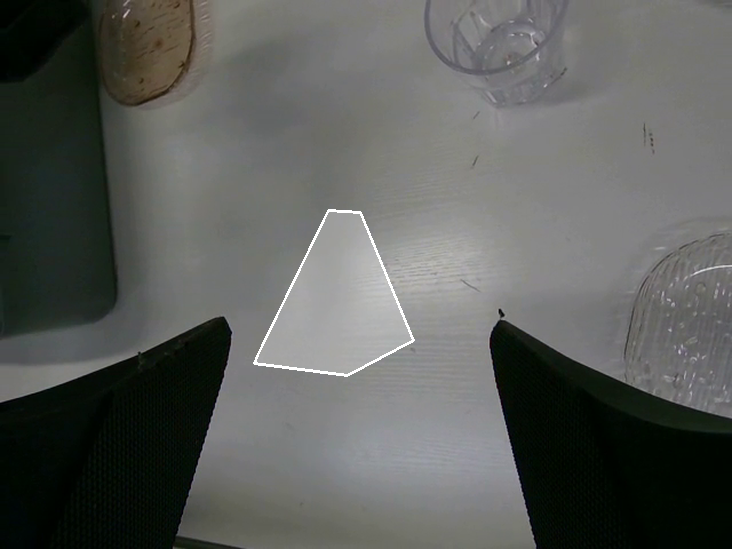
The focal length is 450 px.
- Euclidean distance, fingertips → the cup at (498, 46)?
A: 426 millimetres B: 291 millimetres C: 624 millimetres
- B
